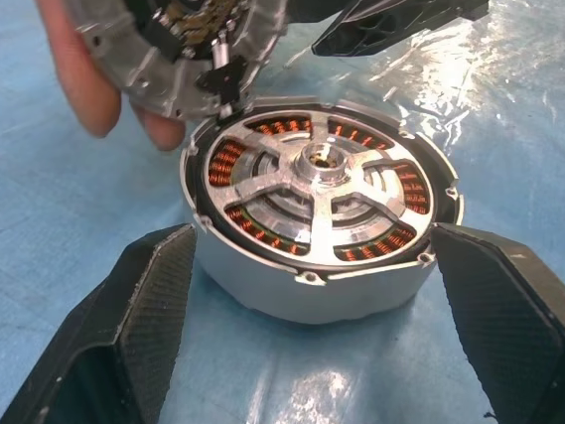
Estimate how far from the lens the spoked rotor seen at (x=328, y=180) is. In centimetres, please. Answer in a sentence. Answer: Relative to the camera, the spoked rotor seen at (x=328, y=180) sits at a depth of 12.6 centimetres.
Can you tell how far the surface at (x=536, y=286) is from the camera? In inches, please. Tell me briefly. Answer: The surface at (x=536, y=286) is at a depth of 2.6 inches.
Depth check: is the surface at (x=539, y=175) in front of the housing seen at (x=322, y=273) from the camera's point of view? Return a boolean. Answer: false
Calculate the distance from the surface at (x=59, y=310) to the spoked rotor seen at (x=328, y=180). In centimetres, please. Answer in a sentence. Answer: Measured point to point, the surface at (x=59, y=310) and the spoked rotor seen at (x=328, y=180) are 9.4 centimetres apart.
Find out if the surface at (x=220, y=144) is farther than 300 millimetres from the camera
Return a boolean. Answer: false
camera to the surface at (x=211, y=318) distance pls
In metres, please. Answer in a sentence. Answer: The surface at (x=211, y=318) lies at roughly 0.125 metres from the camera.
